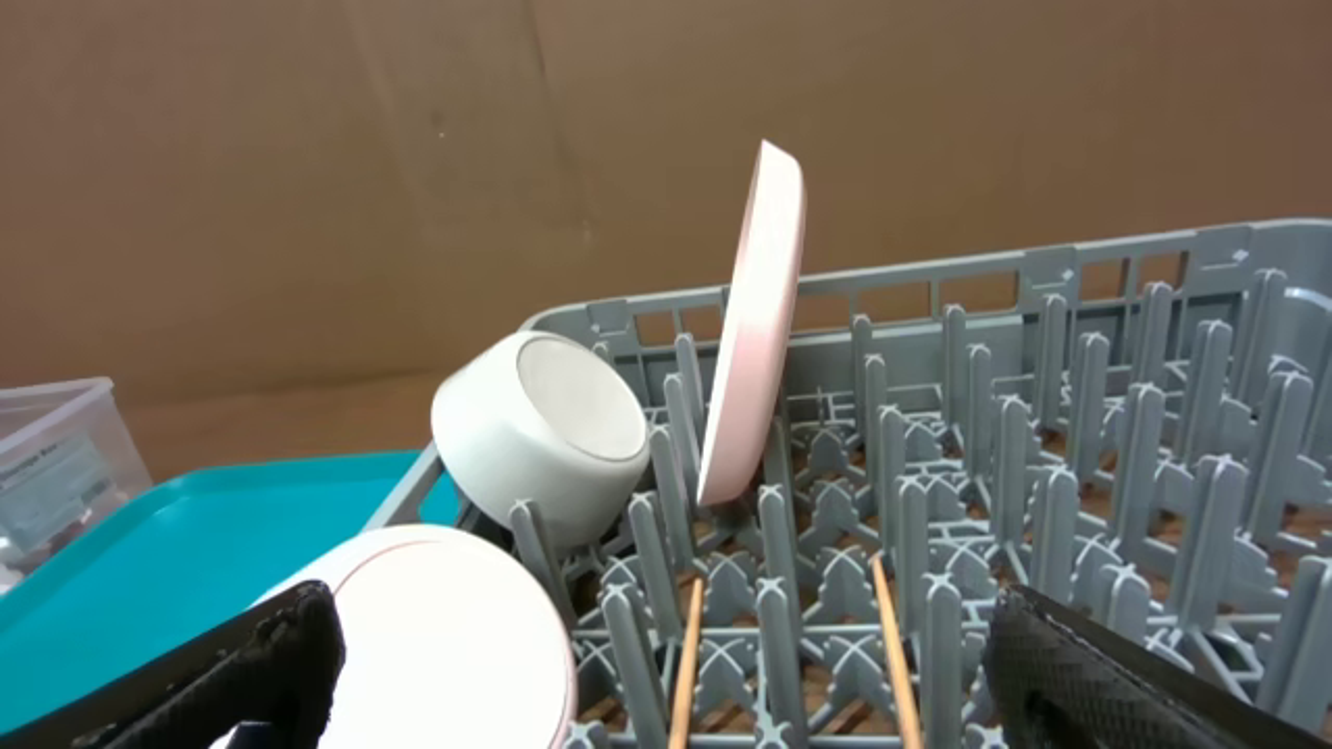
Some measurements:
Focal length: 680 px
Q1. Say the depth of the plate. In inches, please. Tell me briefly.
A1. Around 10.5 inches.

Q2. Say the depth of the bowl. In inches, please. Tell me briefly.
A2. Around 12.5 inches.

Q3. Quick check: width of the bowl in inches? Tell me briefly.
A3. Roughly 4.2 inches.

